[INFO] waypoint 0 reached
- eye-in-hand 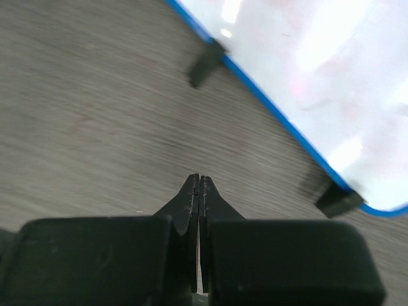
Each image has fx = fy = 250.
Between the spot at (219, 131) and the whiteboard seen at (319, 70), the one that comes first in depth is the whiteboard seen at (319, 70).
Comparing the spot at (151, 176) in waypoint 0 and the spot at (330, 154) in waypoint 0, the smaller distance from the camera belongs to the spot at (330, 154) in waypoint 0.
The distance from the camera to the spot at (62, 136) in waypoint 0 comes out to eight inches.
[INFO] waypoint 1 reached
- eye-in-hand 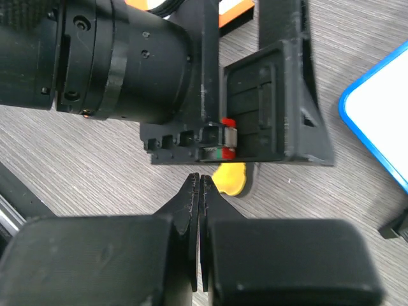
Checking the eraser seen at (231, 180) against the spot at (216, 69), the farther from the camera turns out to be the eraser seen at (231, 180).
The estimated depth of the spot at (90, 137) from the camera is twelve inches.
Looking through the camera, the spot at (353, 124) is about eight inches away.
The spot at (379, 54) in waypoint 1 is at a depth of ten inches.
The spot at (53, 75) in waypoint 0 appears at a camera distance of eight inches.
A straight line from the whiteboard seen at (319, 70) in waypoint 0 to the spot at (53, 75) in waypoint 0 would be eight inches long.
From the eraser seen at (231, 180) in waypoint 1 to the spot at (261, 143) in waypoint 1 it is four inches.
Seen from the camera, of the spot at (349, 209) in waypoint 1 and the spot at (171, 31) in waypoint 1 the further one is the spot at (349, 209) in waypoint 1.
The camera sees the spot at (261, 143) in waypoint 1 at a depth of four inches.
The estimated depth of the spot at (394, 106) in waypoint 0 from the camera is seven inches.
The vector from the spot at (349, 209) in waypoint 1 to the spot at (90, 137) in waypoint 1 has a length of eleven inches.
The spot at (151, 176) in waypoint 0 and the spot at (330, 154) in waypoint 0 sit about six inches from each other.
